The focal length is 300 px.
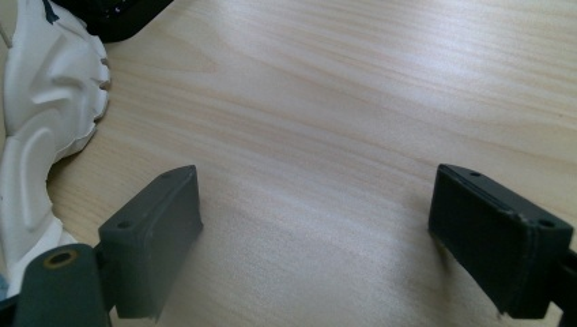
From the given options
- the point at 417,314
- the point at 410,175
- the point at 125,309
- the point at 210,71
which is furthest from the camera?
the point at 210,71

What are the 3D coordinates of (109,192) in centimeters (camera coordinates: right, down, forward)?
(-6.7, 1.1, 11.0)

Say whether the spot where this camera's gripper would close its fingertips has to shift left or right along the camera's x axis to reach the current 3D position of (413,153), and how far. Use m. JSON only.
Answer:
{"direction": "right", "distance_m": 0.040}

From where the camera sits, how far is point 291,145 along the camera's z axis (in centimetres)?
11.9

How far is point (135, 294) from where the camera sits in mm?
61

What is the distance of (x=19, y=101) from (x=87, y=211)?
0.136 ft

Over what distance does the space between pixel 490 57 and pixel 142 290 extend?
0.550 ft

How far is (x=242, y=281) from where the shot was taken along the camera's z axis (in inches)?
3.74

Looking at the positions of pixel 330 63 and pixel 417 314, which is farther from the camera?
pixel 330 63

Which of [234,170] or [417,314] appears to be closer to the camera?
[417,314]

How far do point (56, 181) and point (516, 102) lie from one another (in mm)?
191

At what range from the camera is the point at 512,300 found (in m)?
0.061

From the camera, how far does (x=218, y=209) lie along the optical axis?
0.350 feet

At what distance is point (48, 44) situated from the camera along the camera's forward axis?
0.105m

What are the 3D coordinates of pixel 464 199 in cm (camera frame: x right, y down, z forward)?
(4.5, 0.9, 7.5)

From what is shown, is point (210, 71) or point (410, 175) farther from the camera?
point (210, 71)

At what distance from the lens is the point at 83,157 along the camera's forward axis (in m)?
0.118

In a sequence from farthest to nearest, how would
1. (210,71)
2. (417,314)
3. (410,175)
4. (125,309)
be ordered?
(210,71) → (410,175) → (417,314) → (125,309)

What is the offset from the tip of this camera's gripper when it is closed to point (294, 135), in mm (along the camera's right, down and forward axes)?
(-6, -18, 9)

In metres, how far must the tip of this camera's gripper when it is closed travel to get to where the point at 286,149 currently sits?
0.017

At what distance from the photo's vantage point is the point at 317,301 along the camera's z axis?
92 mm

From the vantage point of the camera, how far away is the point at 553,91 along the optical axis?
13.0 cm

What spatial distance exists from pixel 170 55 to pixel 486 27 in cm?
15.9

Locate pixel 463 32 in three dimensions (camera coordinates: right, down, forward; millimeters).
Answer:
(88, -66, 148)

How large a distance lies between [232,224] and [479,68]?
0.131 meters

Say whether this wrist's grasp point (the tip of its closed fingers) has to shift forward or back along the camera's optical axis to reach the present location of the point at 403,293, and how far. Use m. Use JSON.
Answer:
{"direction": "back", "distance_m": 0.020}

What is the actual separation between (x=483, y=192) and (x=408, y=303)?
0.043m
